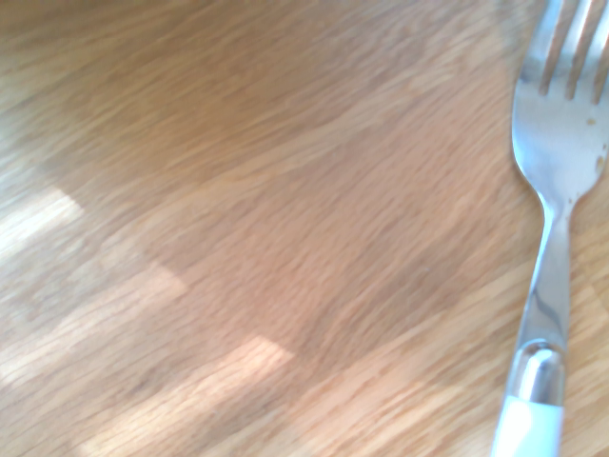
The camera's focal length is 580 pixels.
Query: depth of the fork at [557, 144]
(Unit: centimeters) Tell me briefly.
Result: Maybe 14.7 centimeters.
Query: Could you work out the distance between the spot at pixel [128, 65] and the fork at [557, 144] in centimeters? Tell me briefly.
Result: Straight line: 10.9 centimeters.
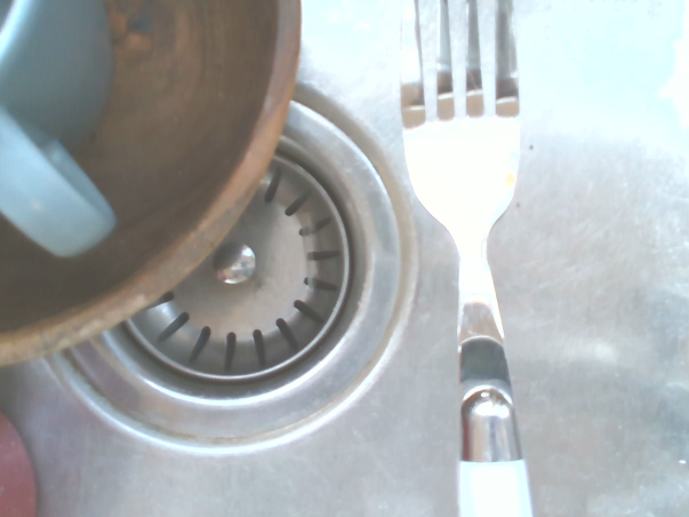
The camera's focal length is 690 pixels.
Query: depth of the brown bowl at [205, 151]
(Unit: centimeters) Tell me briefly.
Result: Maybe 19.0 centimeters.
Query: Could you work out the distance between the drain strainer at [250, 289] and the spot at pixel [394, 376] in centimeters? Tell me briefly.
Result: Straight line: 5.5 centimeters.
